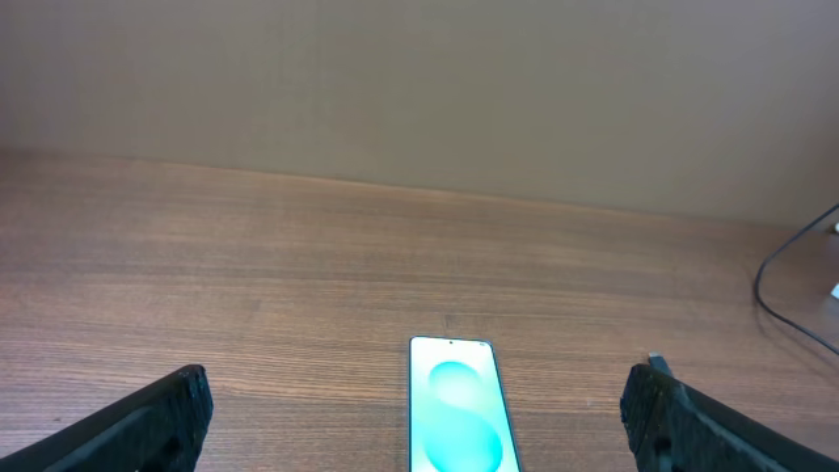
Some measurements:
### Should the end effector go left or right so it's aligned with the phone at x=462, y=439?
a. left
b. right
b

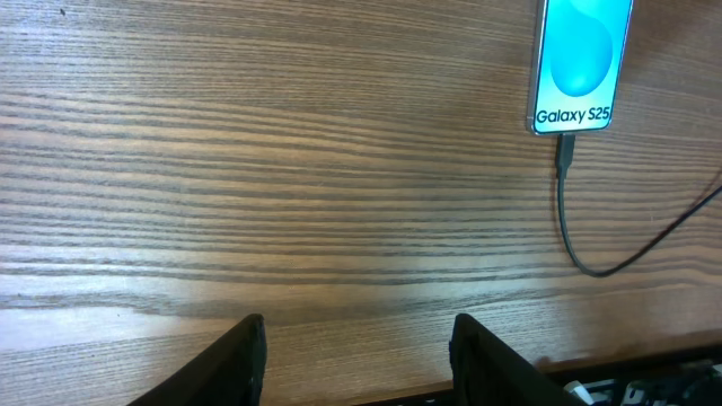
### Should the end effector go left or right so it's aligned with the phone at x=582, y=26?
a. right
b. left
a

